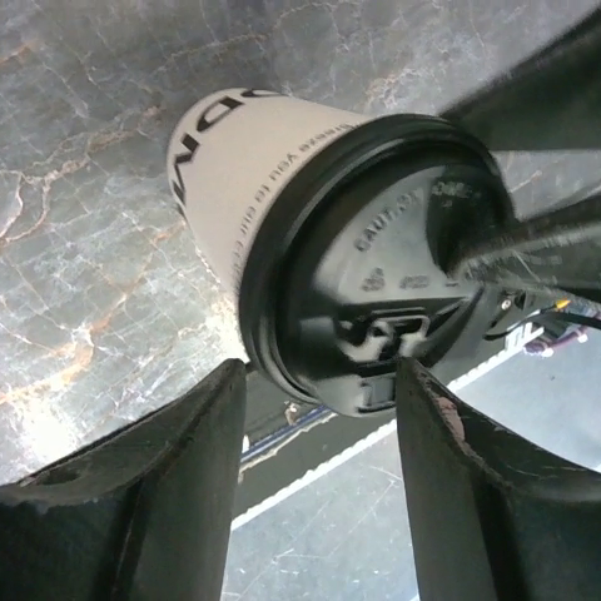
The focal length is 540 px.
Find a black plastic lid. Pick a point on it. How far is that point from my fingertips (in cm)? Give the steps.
Where the fingertips would meet: pixel (318, 370), depth ≈ 14.9 cm
Black plastic lid: pixel (351, 303), depth ≈ 13.8 cm
Ahead = object depth − fingertip depth = 13.8 − 14.9 = -1.1 cm
Right of the fingertips ≈ 0.8 cm
Down from the fingertips ≈ -1.8 cm
Distance = √(ahead² + right² + down²) = √((-1.1)² + 0.8² + (-1.8)²) = 2.3 cm
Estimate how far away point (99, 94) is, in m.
0.19
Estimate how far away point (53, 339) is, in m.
0.23
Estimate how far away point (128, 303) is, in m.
0.24
